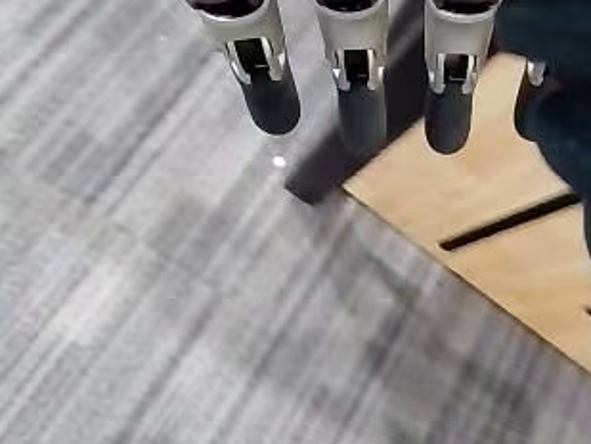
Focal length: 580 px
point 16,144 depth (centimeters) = 57.6
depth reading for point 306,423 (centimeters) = 56.9
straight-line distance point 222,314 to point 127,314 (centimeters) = 8.2
